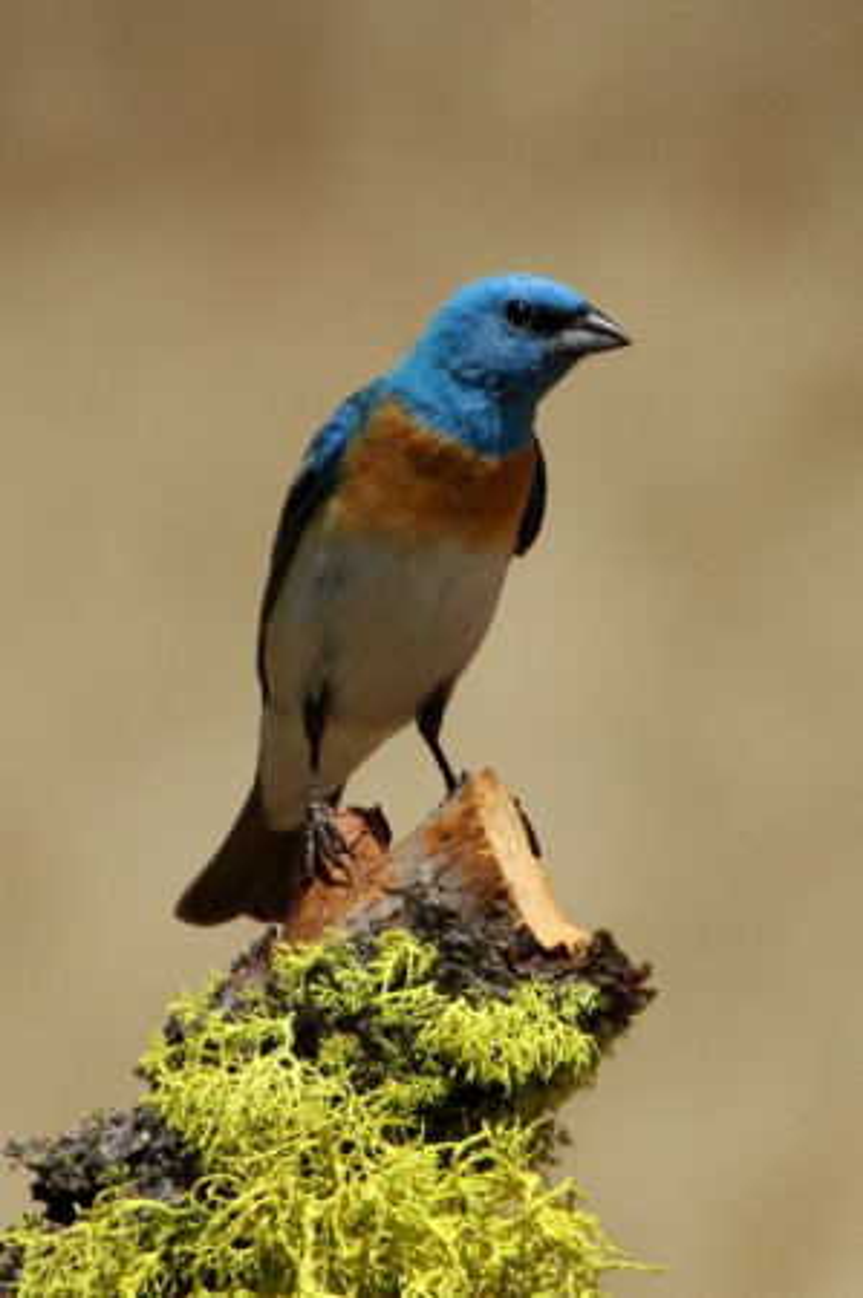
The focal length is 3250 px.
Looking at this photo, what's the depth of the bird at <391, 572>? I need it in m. Around 0.576 m
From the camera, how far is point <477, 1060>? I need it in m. Around 0.412 m
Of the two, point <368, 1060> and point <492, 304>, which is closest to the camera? Point <368, 1060>
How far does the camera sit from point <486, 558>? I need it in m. Around 0.581 m
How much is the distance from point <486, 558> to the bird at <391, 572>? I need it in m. Around 0.018 m
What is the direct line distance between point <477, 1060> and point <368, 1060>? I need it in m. Around 0.014 m
